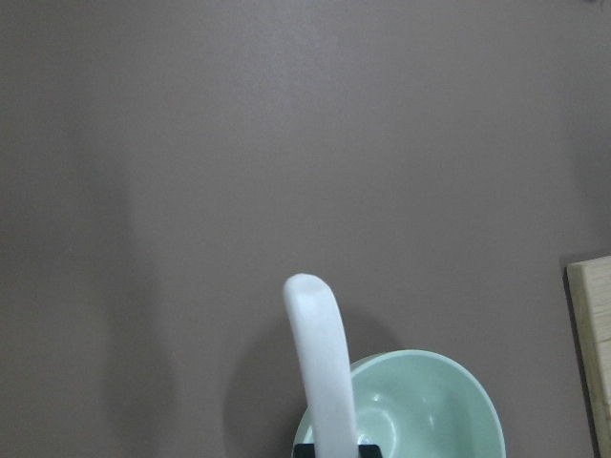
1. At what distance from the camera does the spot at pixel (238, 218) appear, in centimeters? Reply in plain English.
The distance from the camera to the spot at pixel (238, 218) is 28.7 centimeters.
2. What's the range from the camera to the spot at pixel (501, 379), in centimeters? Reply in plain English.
Relative to the camera, the spot at pixel (501, 379) sits at a depth of 34.1 centimeters.
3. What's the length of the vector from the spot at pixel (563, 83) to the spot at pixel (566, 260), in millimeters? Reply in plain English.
The spot at pixel (566, 260) lies at a distance from the spot at pixel (563, 83) of about 160 millimeters.
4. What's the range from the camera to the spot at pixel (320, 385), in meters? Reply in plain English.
The distance between the lens and the spot at pixel (320, 385) is 0.149 meters.
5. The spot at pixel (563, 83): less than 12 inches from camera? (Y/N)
N
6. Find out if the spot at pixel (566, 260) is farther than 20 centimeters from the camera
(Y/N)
Y
